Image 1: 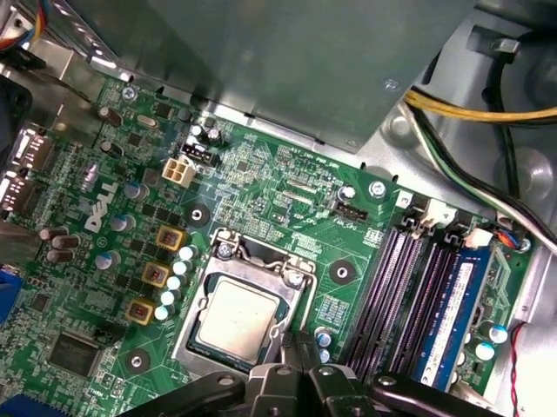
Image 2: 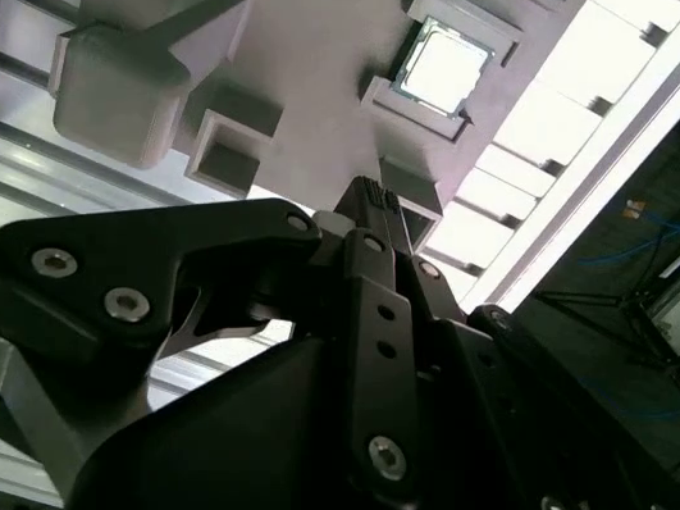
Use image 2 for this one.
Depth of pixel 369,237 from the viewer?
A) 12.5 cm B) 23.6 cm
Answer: A)
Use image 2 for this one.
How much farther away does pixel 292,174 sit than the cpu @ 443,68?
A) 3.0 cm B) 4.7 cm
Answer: B)
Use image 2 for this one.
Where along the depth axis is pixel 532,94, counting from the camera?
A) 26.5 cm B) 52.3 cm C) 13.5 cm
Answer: A)
